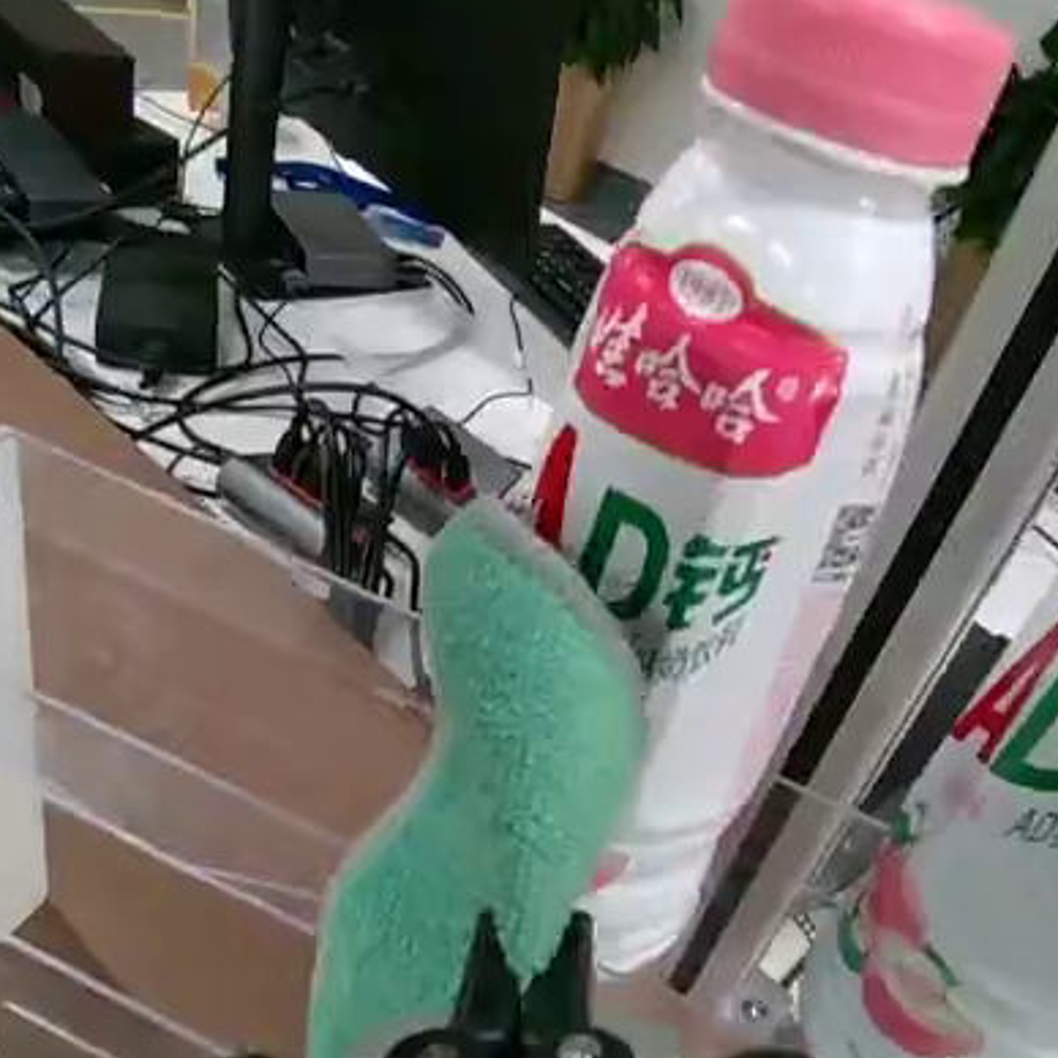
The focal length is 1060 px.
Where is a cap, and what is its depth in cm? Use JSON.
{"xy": [849, 55], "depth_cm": 13.1}
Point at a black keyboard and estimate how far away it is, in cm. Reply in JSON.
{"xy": [563, 274], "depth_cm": 105.0}
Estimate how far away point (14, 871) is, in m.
0.385
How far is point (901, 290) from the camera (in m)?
0.150
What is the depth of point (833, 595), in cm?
18.1
